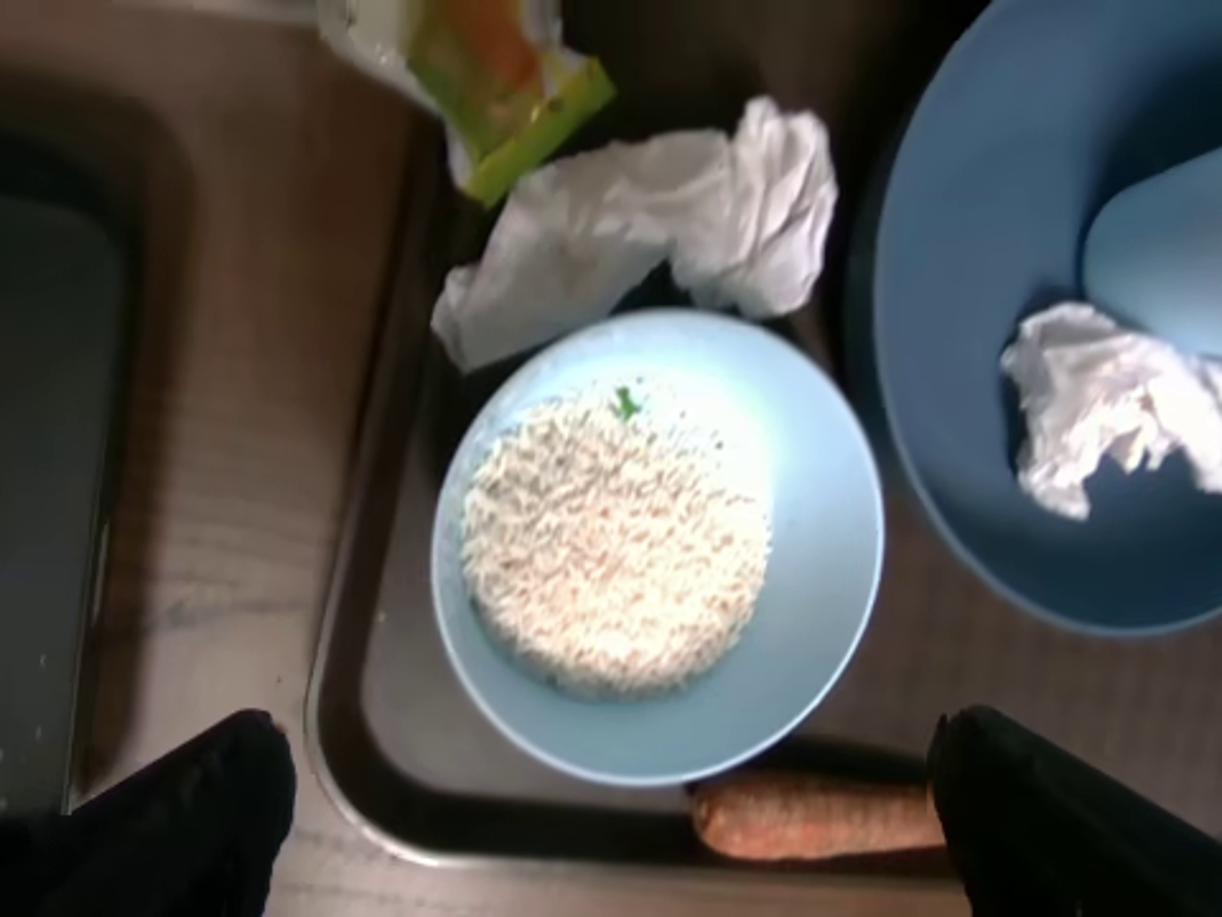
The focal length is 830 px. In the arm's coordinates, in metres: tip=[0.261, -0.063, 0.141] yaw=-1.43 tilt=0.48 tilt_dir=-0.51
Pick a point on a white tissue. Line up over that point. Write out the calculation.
White tissue: pixel (1129, 398)
Where the gripper would land: (458, 552)
Offset right in the image ≈ 0.205 m
Offset up in the image ≈ 0.043 m
Image right, in the arm's axes = (cos(yaw), sin(yaw)) = (cos(-1.43), sin(-1.43)) = (0.140, -0.990)
Image up, in the arm's axes = (-sin(yaw), cos(yaw)) = (0.990, 0.140)
Move = offset right × image right + offset up × image up = 0.205 × (0.140, -0.990) + 0.043 × (0.990, 0.140) = (0.071, -0.197) m
Goal = tip + move = (0.261, -0.063) + (0.071, -0.197) = (0.332, -0.260) m
Length of the move = √(0.071² + (-0.197)²) = 0.209 m
Lined up before moving (within 0.02 m)? 0.209 ≥ 0.02, so no
